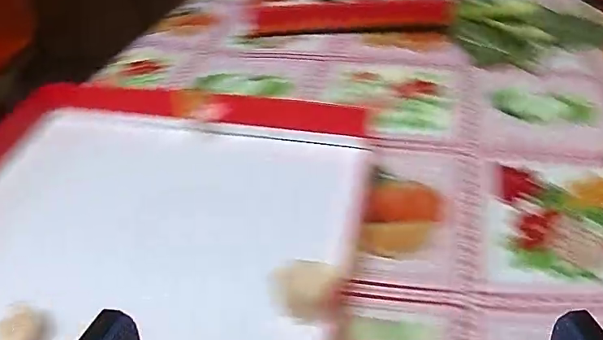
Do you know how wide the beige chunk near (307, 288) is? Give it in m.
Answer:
It measures about 0.030 m.
